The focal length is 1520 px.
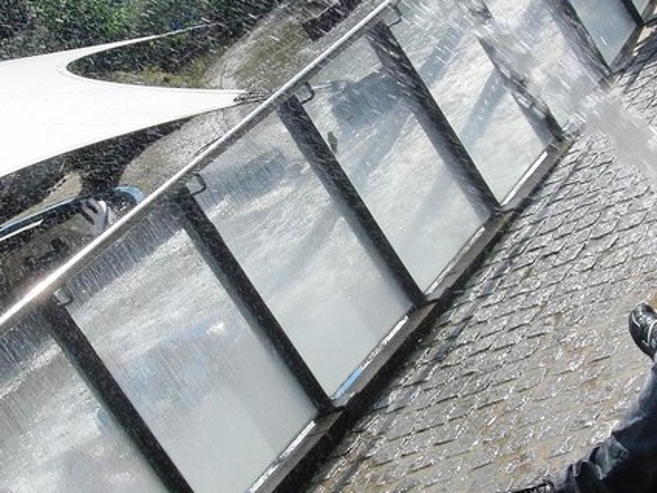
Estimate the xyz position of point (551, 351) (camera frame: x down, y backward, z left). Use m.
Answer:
(0.47, -6.84, -1.00)

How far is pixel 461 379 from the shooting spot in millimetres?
7296

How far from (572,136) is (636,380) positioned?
4.10 metres

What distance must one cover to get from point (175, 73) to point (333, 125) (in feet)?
69.8

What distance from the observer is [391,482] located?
261 inches

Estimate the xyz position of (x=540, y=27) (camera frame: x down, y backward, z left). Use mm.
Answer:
(-1510, -10376, -1457)

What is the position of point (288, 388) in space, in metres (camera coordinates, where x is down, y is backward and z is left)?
(0.71, -7.60, 0.20)

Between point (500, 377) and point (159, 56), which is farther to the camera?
point (159, 56)

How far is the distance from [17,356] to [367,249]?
2425 millimetres

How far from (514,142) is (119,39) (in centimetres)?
2547

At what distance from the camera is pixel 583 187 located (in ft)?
29.1

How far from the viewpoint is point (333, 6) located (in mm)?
26278

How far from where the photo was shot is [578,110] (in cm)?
1006

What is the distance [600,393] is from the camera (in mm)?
6058

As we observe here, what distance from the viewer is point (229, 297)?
7511 mm

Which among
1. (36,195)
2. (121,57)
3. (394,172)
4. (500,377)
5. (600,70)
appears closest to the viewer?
(500,377)

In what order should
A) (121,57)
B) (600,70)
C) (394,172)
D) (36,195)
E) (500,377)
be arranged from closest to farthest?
1. (500,377)
2. (394,172)
3. (600,70)
4. (36,195)
5. (121,57)

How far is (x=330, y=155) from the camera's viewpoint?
328 inches

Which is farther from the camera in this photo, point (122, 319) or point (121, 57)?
point (121, 57)

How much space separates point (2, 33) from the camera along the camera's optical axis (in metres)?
36.2

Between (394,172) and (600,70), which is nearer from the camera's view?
(394,172)

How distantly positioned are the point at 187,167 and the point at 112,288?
0.84 m

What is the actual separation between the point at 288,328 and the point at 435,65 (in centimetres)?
233
